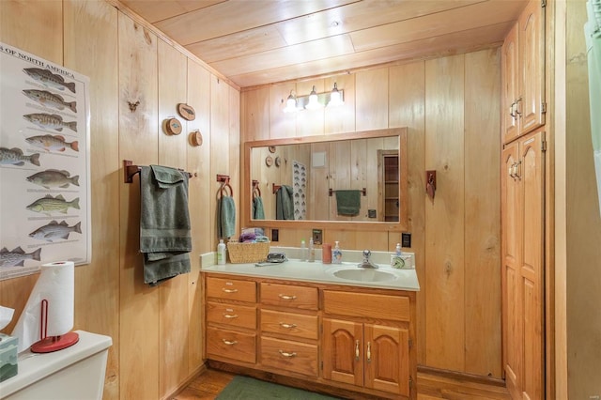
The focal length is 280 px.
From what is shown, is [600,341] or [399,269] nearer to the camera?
[600,341]

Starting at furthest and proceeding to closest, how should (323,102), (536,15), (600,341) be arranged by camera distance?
(323,102), (536,15), (600,341)

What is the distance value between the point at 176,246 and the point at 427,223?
1.76 meters

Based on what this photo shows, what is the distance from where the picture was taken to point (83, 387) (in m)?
1.08

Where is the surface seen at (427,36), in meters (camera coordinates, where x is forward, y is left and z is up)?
(1.85, -0.83, 1.08)

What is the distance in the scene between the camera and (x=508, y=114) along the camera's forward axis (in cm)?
183

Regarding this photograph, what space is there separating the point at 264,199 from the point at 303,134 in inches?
26.7

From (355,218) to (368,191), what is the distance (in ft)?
0.79

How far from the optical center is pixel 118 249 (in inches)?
59.9

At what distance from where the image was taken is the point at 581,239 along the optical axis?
121 cm

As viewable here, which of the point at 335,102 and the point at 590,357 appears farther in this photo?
the point at 335,102

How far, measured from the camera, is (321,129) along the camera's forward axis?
94.5 inches

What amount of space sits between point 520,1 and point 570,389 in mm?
1926

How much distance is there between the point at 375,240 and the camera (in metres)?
2.23

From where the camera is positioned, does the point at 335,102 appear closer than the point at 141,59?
No

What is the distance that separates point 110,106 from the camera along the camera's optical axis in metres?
1.47

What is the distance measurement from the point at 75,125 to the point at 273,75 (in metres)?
1.54

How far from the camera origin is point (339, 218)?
7.60 ft

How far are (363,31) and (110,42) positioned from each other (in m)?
1.45

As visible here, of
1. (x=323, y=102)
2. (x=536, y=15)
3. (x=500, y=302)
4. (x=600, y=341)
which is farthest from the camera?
(x=323, y=102)

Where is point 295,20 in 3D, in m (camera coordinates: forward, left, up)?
(1.67, 0.03, 1.06)

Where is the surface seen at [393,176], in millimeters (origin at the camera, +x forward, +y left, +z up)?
(2184, -722, 178)

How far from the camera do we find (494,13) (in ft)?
5.38
